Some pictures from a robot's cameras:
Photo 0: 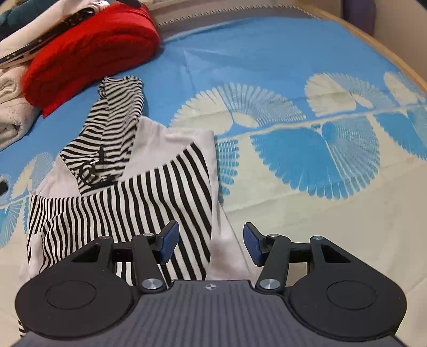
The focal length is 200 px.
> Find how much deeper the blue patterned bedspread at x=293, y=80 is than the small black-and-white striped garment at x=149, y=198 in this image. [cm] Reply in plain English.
Depth difference is 10.3 cm.
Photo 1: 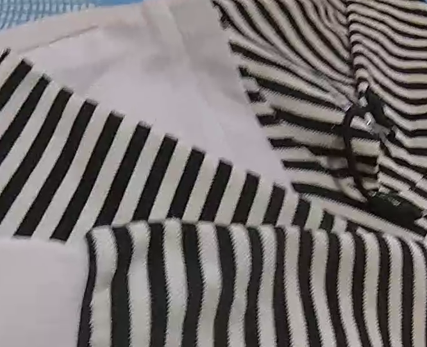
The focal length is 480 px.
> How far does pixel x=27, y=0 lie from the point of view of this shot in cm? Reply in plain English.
About 31.6 cm.
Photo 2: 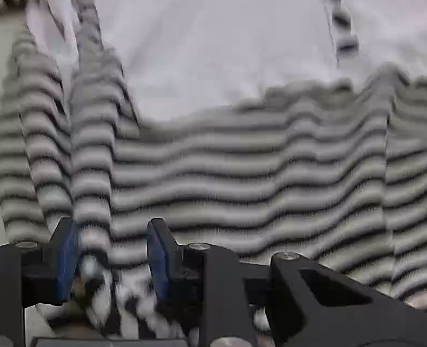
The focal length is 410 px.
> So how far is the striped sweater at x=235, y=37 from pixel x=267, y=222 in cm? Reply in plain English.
Around 15.8 cm, point to point.
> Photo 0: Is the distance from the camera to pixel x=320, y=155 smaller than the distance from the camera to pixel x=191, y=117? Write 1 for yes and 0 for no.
1
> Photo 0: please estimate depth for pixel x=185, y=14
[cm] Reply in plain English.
81.2 cm from the camera.
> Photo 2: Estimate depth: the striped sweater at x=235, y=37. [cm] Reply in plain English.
The striped sweater at x=235, y=37 sits about 31.6 cm away.
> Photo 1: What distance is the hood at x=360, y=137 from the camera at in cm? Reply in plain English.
29.0 cm, roughly.
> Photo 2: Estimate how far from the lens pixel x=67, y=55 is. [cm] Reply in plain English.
I'd estimate 26.3 cm.
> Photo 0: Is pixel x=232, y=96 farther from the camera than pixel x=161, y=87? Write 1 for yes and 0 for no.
0
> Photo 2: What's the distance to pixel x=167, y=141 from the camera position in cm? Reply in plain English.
Maybe 25.1 cm.
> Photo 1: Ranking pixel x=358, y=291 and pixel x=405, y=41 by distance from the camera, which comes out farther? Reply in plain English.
I think pixel x=405, y=41.
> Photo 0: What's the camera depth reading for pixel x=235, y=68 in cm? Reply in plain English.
Its depth is about 47.2 cm.
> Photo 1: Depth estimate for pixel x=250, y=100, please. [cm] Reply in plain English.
It's 30.8 cm away.
